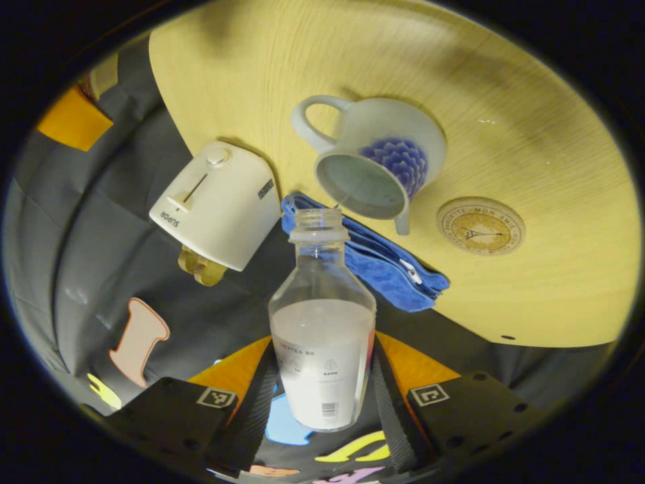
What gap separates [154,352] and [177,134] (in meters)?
0.664

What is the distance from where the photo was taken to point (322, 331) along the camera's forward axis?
9.2cm

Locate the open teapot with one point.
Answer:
[382,165]

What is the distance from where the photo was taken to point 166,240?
0.404 meters

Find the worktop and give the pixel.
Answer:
(526, 134)

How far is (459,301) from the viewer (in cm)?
38.3

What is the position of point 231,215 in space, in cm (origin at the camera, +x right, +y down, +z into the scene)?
(-12.8, -4.3, 28.2)

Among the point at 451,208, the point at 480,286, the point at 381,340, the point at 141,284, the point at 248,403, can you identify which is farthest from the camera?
the point at 141,284

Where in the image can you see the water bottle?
[323, 336]

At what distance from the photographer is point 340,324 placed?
0.095 metres

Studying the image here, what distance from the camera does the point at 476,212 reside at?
0.165m

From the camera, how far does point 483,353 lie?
1.856ft

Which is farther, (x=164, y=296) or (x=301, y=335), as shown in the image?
(x=164, y=296)

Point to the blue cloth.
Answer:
(378, 259)

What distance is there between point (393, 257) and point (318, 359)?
0.913 feet

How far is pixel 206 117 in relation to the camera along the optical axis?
0.217 m

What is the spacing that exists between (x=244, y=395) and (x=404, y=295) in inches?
15.32

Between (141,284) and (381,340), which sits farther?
(141,284)

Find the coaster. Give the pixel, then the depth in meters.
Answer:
(481,226), 0.175 meters

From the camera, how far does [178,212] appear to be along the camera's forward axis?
24.1 centimetres

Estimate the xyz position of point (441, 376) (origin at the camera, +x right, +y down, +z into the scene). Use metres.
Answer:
(0.056, 0.070, 0.069)

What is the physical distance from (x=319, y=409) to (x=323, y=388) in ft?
0.082
